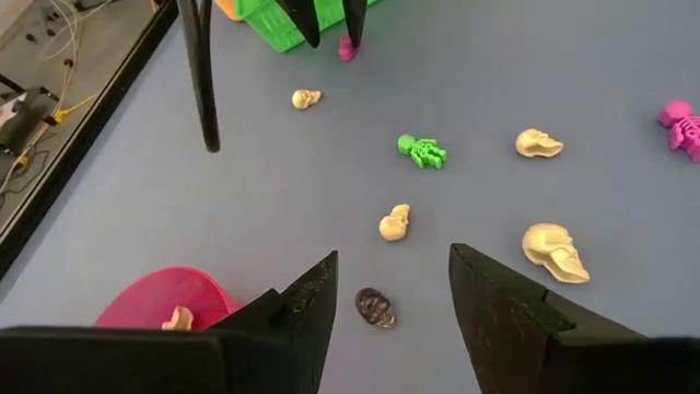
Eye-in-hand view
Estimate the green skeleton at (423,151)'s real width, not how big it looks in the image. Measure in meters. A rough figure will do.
Maybe 0.02 m.
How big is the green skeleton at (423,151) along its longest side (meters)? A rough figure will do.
Probably 0.03 m.
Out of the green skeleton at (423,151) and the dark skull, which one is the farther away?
I'd go with the green skeleton.
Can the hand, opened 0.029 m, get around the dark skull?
Yes
